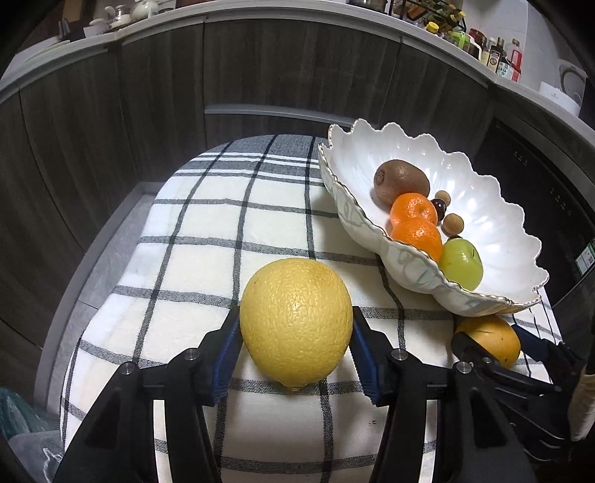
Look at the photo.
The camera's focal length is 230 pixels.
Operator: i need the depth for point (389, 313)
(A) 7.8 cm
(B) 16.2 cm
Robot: B
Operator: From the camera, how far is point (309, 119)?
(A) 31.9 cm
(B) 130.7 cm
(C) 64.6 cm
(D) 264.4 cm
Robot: C
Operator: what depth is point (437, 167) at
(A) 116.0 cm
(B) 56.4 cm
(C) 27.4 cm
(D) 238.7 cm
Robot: C
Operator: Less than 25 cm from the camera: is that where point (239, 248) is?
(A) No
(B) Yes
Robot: B
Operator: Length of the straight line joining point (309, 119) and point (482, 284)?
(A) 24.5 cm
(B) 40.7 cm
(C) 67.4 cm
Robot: C
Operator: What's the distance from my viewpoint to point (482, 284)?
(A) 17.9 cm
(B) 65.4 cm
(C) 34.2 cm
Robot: A
